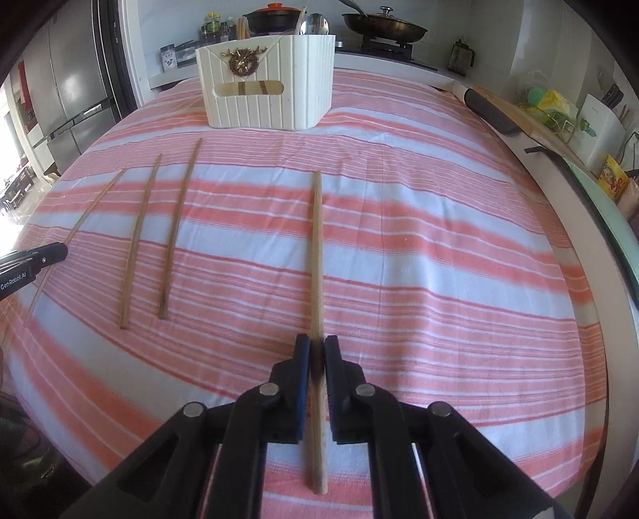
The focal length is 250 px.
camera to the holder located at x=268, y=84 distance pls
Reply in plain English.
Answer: It's roughly 21.1 centimeters from the lens.
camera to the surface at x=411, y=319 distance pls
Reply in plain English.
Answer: It's roughly 13.4 centimeters from the lens.
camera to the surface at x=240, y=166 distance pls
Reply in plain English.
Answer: It's roughly 21.5 centimeters from the lens.
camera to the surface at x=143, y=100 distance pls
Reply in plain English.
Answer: It's roughly 54.1 centimeters from the lens.
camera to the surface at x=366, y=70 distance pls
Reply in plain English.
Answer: It's roughly 50.2 centimeters from the lens.
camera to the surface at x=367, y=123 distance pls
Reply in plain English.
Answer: It's roughly 27.5 centimeters from the lens.
